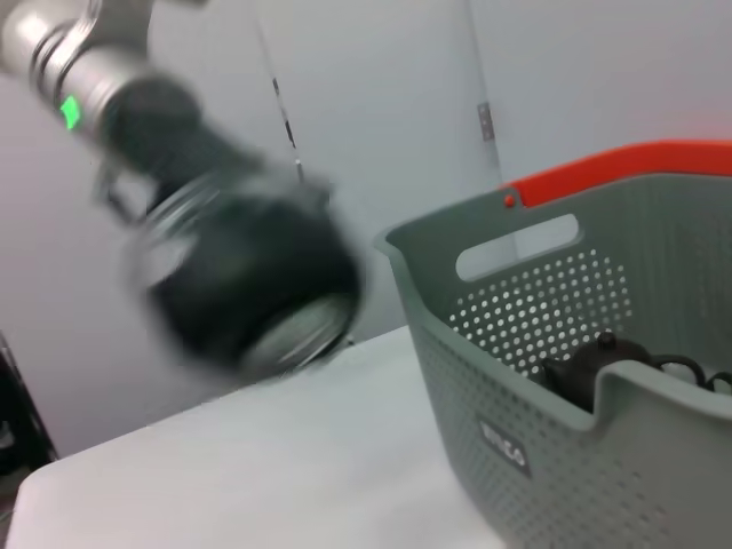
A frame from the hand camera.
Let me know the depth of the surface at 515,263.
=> 0.545 m
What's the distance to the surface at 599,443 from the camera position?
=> 0.279 m
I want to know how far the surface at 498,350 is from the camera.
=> 0.557 m
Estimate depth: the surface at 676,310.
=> 0.564 m
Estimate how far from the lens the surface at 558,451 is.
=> 0.314 m
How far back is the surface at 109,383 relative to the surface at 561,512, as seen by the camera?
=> 0.519 m
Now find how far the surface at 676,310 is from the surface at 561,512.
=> 0.290 m
